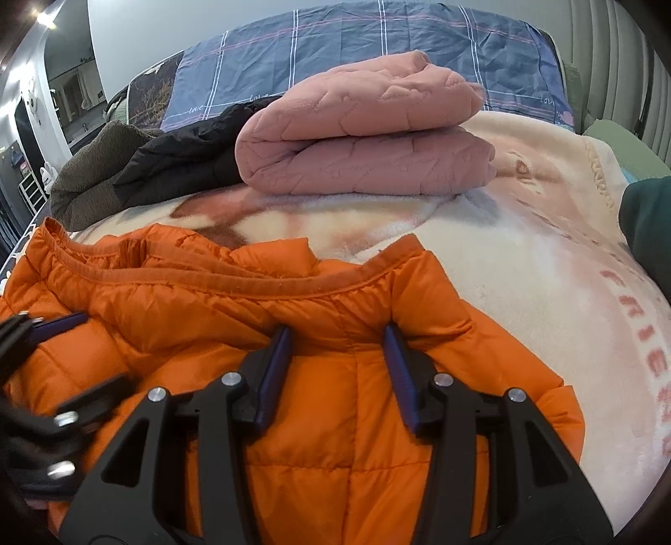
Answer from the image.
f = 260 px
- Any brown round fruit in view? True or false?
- false
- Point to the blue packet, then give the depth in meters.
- I don't see any blue packet in this image.
